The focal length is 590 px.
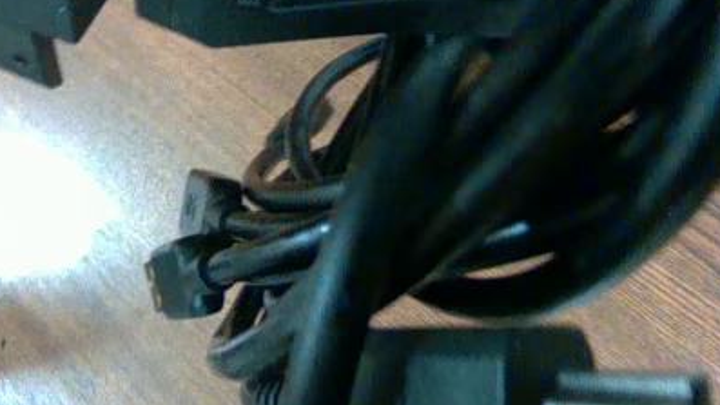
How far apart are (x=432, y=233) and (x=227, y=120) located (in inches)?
11.00

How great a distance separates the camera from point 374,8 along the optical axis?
0.385 feet

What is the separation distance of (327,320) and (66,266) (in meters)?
0.318

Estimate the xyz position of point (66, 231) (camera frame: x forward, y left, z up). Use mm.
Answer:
(347, 181, -18)

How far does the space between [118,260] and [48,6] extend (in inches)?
10.66

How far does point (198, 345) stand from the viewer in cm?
31.0

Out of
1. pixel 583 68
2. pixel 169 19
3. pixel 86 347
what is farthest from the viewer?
pixel 86 347

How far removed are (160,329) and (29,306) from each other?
0.305 feet

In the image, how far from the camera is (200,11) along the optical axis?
112mm

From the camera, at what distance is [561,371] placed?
69 mm

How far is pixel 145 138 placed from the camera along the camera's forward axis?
1.156ft

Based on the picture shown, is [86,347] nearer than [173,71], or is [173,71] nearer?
[86,347]

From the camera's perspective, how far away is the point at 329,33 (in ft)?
0.398

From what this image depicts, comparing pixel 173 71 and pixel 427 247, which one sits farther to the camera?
pixel 173 71

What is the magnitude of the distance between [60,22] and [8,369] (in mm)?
317

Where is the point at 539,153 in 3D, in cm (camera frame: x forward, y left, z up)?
(8.3, -2.4, 0.7)

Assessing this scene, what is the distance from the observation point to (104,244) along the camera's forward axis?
0.339m

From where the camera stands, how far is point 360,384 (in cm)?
7.6

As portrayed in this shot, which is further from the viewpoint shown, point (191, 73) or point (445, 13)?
point (191, 73)

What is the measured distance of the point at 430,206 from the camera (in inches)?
3.30

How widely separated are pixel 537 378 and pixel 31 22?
9.1 centimetres

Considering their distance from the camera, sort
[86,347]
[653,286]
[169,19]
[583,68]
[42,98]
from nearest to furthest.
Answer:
[583,68], [169,19], [653,286], [86,347], [42,98]

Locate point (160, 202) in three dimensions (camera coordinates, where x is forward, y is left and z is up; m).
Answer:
(0.339, 0.118, 0.000)
